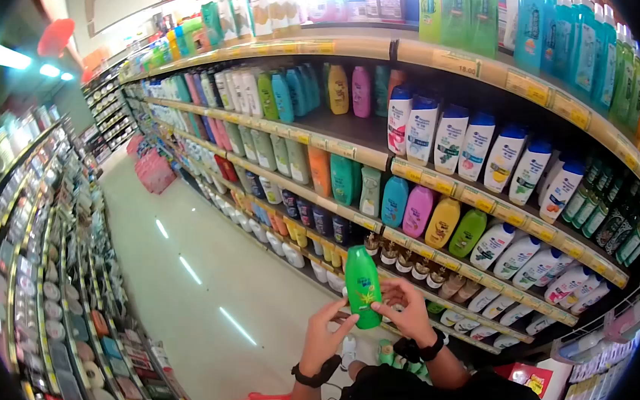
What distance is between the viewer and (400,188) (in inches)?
24.25

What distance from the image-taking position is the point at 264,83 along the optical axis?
661 mm

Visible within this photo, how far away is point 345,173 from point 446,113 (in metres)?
0.385

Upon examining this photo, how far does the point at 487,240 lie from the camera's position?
506 millimetres

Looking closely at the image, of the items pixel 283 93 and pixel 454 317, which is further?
pixel 454 317

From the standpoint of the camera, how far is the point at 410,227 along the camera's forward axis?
2.185ft

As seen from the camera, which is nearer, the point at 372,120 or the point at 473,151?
the point at 473,151

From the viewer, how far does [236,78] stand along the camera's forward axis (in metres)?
0.694

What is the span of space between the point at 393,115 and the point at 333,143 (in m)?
0.193

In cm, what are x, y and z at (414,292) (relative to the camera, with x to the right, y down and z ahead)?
(17.2, 16.8, 37.4)

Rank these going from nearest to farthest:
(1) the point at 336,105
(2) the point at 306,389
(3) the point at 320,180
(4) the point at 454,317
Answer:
(2) the point at 306,389
(1) the point at 336,105
(3) the point at 320,180
(4) the point at 454,317

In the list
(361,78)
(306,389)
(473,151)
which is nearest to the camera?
(306,389)

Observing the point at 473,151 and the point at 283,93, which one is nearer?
the point at 473,151

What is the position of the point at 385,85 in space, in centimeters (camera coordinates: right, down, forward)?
(19.7, -34.0, 61.2)

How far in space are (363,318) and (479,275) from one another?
45.4 centimetres

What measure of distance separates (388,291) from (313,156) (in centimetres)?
47.6

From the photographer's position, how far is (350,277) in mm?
394

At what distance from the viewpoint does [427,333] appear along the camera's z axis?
34.3cm

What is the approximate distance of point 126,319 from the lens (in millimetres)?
1222

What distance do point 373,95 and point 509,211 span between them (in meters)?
0.505

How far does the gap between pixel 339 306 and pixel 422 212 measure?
0.358 metres

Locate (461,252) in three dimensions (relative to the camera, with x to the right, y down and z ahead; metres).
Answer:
(0.424, 0.159, 0.592)

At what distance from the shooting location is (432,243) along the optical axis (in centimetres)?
63.8
